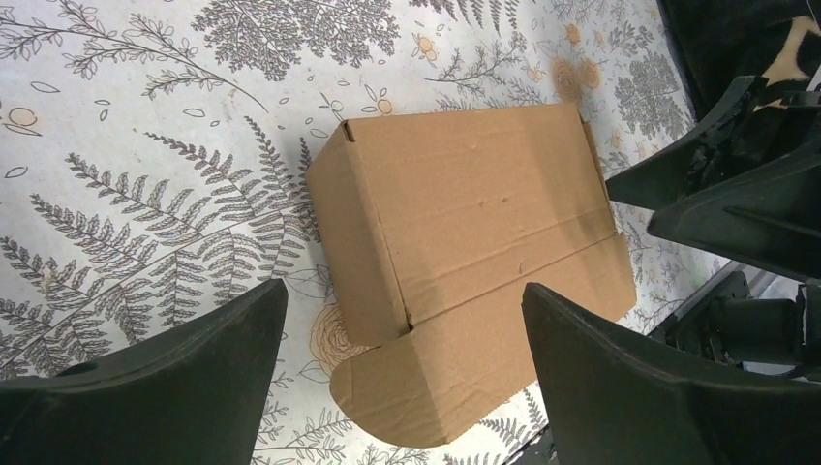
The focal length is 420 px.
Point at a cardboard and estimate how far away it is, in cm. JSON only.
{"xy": [460, 196], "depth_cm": 19.9}
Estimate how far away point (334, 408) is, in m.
0.204
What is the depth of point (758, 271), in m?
0.539
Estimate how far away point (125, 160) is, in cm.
17.0
